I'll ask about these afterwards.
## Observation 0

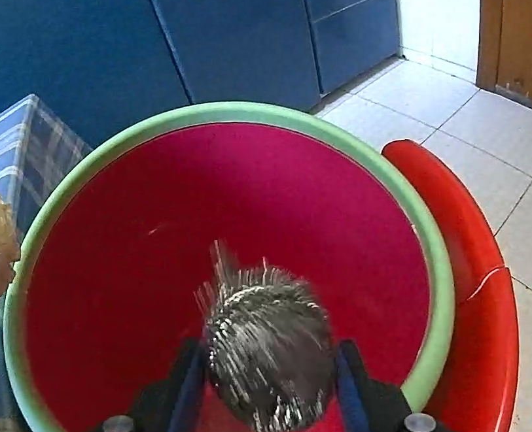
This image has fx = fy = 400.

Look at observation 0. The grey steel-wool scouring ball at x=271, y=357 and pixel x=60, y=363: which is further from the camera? Pixel x=60, y=363
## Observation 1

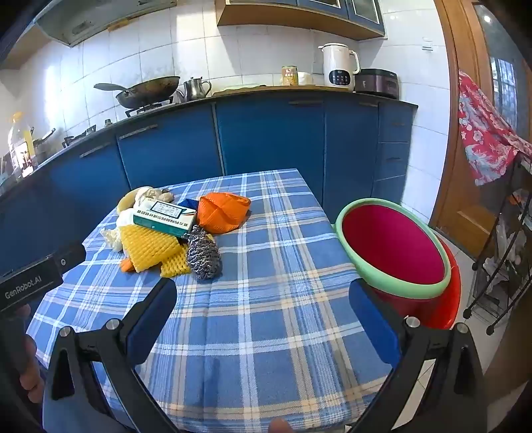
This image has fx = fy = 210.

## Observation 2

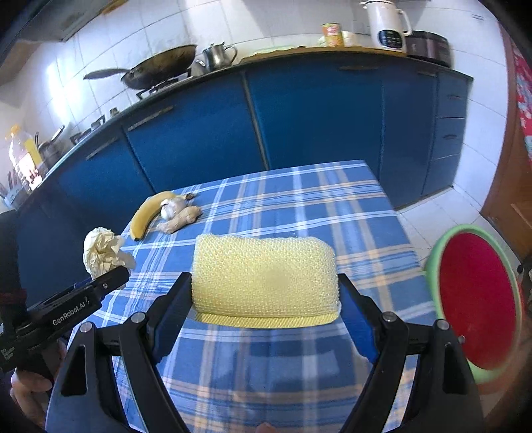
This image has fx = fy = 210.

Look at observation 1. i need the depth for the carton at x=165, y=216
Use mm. About 273 mm
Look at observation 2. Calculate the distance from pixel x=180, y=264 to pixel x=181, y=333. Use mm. About 114 mm
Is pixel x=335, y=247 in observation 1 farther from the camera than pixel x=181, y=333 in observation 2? Yes
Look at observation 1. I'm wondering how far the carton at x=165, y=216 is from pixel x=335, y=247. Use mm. About 250 mm
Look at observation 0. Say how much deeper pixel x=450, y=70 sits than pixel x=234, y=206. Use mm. About 837 mm
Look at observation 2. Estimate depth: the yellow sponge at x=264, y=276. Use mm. About 104 mm
